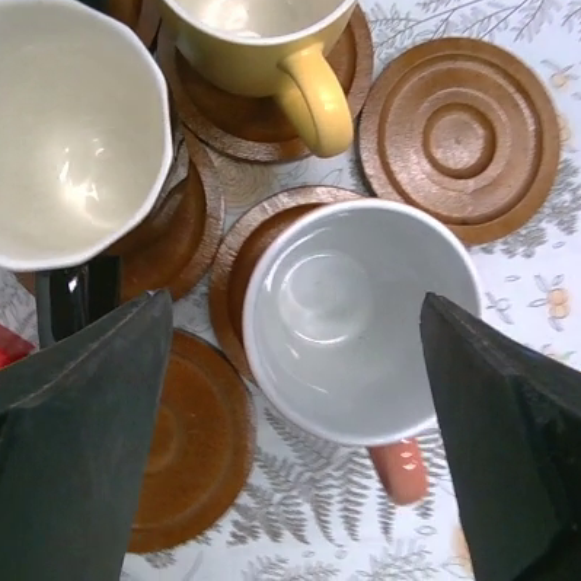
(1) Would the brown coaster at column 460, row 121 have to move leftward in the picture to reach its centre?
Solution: yes
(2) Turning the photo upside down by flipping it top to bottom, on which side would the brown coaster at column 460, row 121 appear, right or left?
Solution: right
